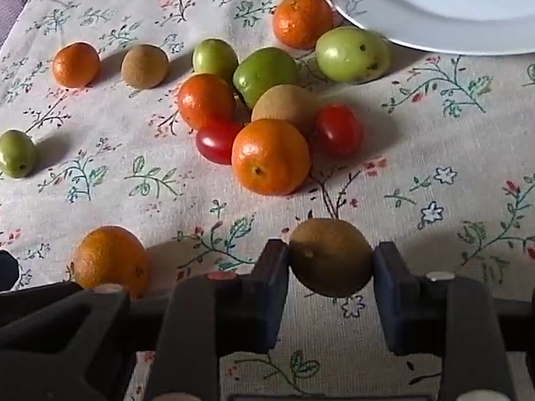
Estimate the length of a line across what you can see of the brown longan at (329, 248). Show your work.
Real size ≈ 2.2 cm
Edge pixels: (329, 218), (329, 298)
Size in the image = 298 - 218 = 80 px
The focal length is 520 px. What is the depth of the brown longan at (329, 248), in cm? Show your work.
Distance = focal length × real size / size in the image = 520 × 2.2 / 80 = 14.3 cm
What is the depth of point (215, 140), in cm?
23.9
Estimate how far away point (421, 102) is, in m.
0.238
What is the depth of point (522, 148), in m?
0.206
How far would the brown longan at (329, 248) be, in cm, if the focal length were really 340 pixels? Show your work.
Distance = focal length × real size / size in the image = 340 × 2.2 / 80 = 9.4 cm
